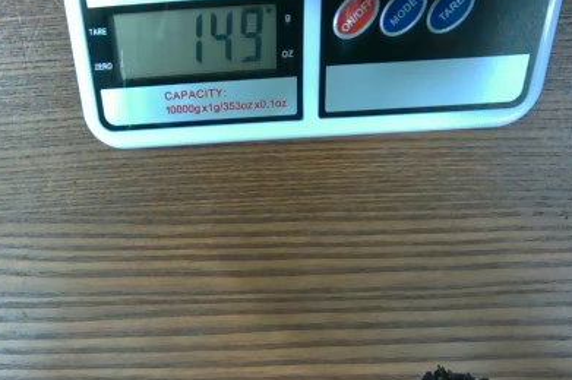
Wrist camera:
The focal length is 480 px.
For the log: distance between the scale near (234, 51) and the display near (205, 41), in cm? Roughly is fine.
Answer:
Approximately 1 cm.
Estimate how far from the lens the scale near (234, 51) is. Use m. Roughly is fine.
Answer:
It's about 0.15 m away.
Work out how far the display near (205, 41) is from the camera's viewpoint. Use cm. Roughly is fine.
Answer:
I'd estimate 15 cm.
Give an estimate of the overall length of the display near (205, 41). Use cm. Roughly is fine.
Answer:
Somewhere around 5 cm.
